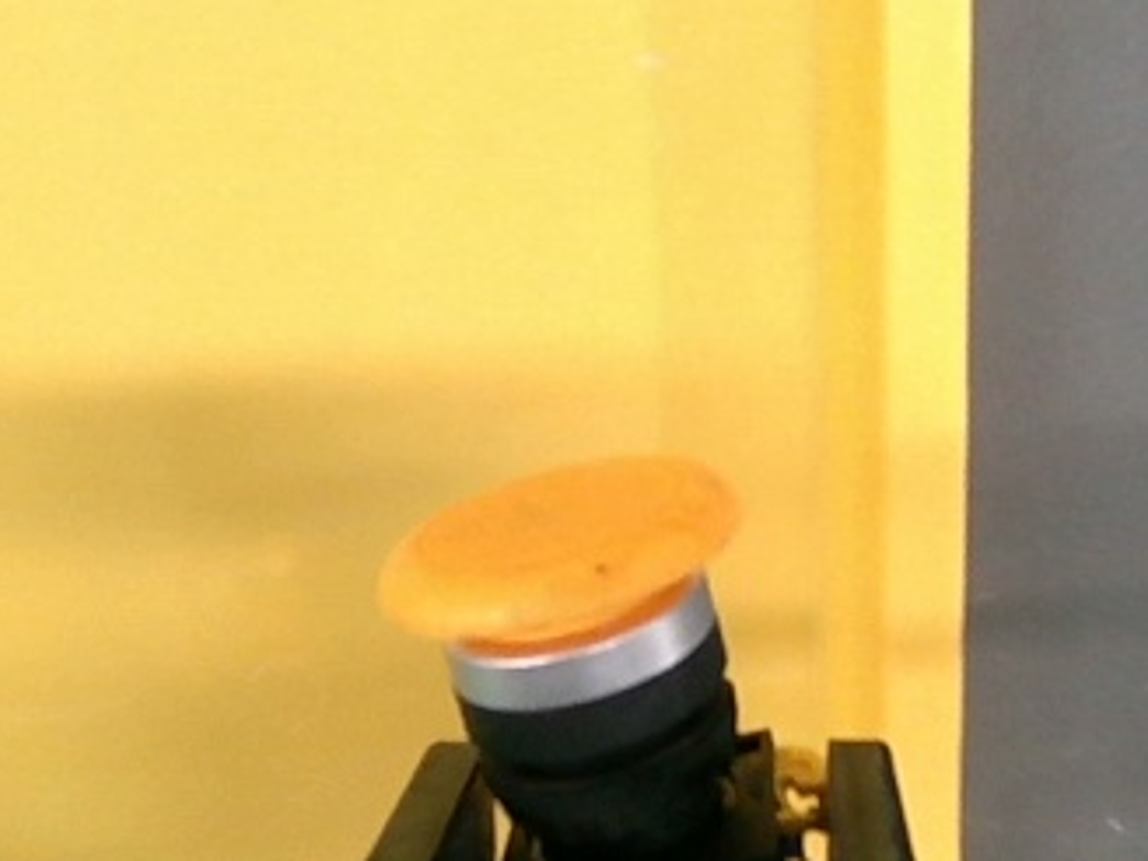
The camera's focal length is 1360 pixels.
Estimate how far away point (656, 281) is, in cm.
25.6
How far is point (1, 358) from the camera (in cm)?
25.5
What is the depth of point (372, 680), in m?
0.274
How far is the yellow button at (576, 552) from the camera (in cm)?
14.4
